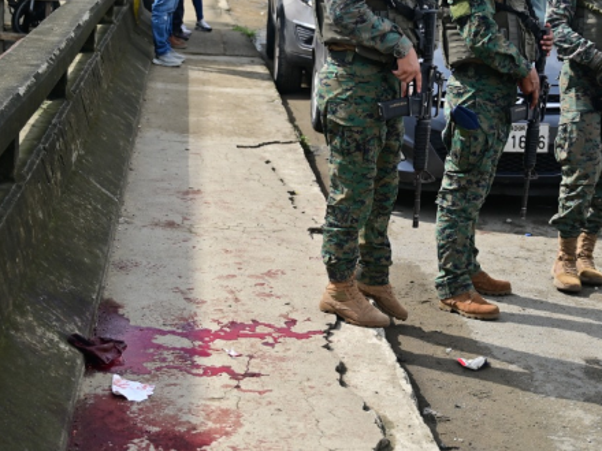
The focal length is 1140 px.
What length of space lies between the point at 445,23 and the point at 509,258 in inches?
66.3

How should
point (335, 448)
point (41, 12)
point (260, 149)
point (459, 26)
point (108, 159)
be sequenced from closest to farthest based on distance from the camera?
point (335, 448)
point (459, 26)
point (108, 159)
point (260, 149)
point (41, 12)

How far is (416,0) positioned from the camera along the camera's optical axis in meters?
4.78

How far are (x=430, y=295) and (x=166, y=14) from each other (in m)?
6.21

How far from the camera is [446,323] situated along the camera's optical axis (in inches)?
205

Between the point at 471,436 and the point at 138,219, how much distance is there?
2313mm

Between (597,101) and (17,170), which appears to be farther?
(597,101)

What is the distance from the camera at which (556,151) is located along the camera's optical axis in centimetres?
575

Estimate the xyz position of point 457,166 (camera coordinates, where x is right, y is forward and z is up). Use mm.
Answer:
(715, 5156, 271)

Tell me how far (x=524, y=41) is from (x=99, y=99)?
3.10 m

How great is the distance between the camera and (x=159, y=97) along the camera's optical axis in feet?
30.5

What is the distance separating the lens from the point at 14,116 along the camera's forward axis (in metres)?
3.64

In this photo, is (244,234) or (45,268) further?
(244,234)

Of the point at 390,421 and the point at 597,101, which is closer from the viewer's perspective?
the point at 390,421

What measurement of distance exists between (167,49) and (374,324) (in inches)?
277

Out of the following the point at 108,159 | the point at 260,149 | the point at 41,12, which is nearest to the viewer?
the point at 108,159

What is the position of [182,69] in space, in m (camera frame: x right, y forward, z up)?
(-1.15, 11.11, 1.53)

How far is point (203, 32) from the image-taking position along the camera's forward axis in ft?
47.2

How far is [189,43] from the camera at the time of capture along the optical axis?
43.1ft

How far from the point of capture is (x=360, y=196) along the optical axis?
473 cm

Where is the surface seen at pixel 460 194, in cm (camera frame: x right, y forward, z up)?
(73, 515, 14)

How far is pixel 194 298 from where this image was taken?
4.68 metres

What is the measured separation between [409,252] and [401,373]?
2.22 metres
